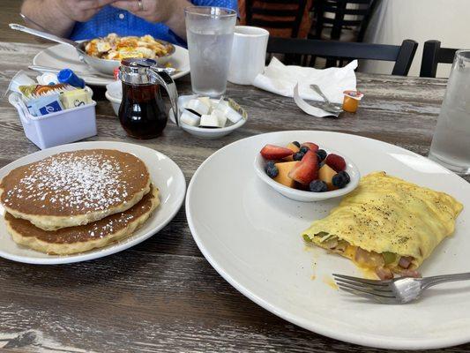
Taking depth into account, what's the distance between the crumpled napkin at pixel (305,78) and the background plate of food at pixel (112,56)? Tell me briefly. Somewhere around 12.9 in.
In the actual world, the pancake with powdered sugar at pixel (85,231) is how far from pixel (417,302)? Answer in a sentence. I'd say 12.7 in.
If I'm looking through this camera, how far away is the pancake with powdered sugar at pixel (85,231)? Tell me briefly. Depth: 21.6 in.
